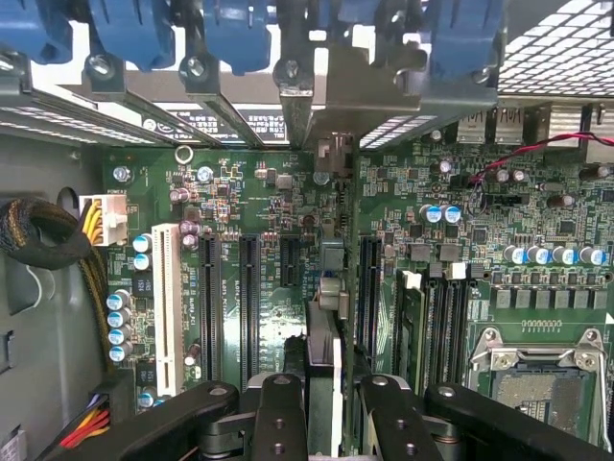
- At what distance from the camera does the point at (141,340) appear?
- 0.199 meters from the camera.
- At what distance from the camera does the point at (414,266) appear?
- 0.197 meters from the camera.
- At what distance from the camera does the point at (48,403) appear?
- 0.162 meters from the camera.
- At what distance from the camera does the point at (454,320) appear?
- 0.199 meters from the camera.
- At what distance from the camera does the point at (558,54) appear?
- 0.107 meters from the camera.
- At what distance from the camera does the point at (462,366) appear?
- 0.204 meters from the camera.
